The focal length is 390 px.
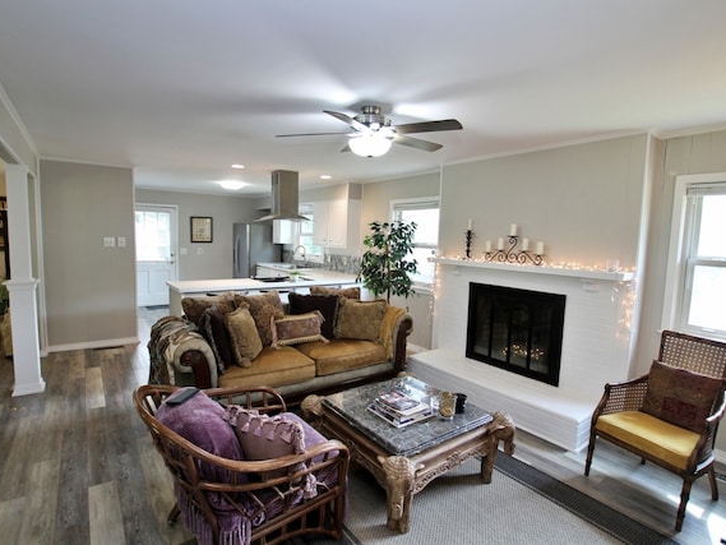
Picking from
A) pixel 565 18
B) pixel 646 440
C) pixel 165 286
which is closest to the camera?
pixel 565 18

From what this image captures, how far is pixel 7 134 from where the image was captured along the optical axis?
2.66 meters

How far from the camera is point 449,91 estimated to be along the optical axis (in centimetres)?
226

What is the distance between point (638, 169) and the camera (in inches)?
118

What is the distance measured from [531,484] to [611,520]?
434 millimetres

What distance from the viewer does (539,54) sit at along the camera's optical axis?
1807mm

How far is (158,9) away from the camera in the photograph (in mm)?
1503

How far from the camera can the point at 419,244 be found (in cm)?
518

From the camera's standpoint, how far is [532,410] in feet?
10.2

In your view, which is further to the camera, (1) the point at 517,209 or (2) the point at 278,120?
(1) the point at 517,209

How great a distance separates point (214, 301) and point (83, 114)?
171cm

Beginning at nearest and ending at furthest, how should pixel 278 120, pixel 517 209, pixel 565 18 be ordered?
pixel 565 18 < pixel 278 120 < pixel 517 209

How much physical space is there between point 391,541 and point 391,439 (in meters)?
0.48

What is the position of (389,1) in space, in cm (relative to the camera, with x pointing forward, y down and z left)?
(143, -98, -10)

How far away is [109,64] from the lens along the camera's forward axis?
199 centimetres

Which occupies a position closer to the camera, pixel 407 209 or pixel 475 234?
pixel 475 234

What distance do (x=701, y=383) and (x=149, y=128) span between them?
14.0 ft

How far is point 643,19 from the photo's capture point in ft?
4.97

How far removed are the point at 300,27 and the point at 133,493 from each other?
2612 mm

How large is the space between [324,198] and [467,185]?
2849 mm

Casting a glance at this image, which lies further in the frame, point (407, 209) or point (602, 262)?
point (407, 209)

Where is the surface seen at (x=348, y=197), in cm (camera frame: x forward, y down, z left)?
(590, -113, 21)

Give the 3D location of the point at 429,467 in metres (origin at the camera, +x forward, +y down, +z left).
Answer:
(2.19, 1.08, -0.37)
